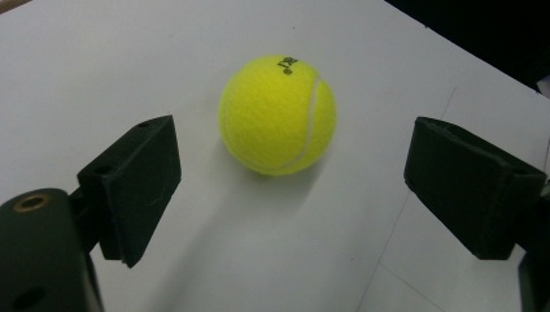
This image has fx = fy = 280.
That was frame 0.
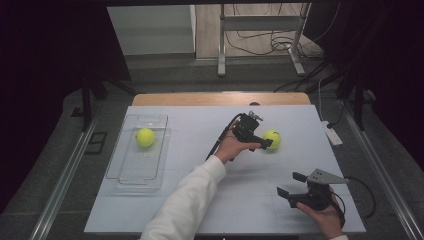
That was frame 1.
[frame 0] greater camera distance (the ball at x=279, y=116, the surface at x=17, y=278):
The ball at x=279, y=116
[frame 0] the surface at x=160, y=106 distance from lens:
18.9 centimetres
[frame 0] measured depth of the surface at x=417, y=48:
27.6 centimetres
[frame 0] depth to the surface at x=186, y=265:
14.9 centimetres
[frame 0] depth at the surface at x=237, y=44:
22.8 centimetres
